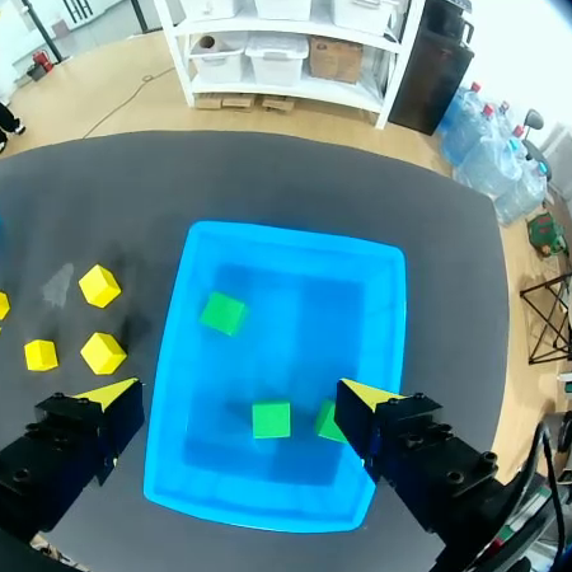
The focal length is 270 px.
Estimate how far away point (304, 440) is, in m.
0.216
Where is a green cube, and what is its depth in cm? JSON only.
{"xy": [224, 312], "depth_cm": 22.1}
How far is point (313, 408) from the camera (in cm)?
22.3
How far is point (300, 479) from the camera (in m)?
0.204
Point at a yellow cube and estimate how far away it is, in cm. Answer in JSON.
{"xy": [101, 289], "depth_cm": 24.3}
